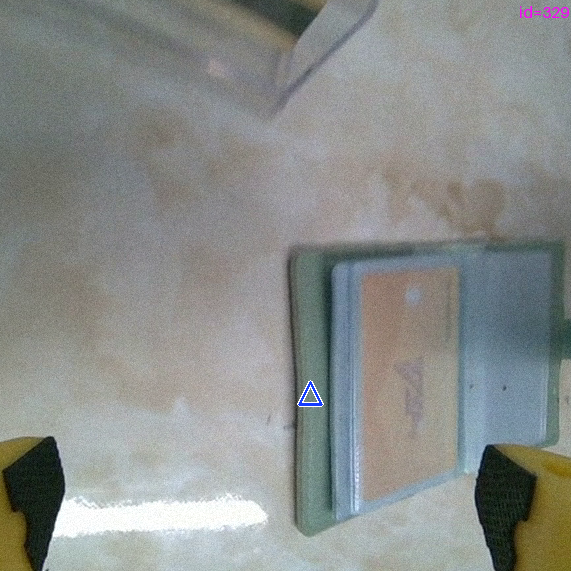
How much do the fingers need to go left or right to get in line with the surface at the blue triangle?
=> 1.5 centimeters to the right
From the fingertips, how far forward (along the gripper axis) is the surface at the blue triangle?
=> 8.1 centimeters
